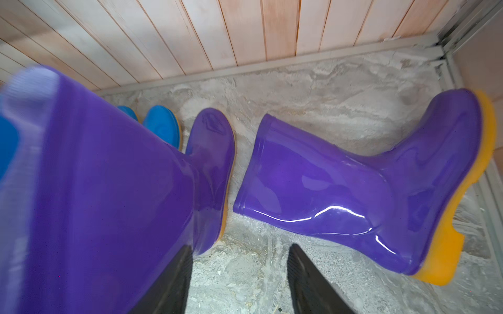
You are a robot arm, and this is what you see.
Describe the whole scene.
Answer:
Shiny purple rubber boots are on a pale, marbled floor next to a wall of light wooden panels. One boot lies on its side with its yellow-orange sole showing, while another stands upright at the left, with some blue footwear partly hidden behind it. Two dark gripper fingers reach in from the bottom edge.
How far in front of the end effector tip, along its axis, is the upright purple boot seen at x=95, y=190?
Answer:
about 2.2 centimetres
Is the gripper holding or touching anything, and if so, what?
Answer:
The gripper's dark fingers don't appear to be holding anything.
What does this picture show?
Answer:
It shows purple rubber boots on a marbled floor beside a wood-panelled wall, seen from above a gripper.
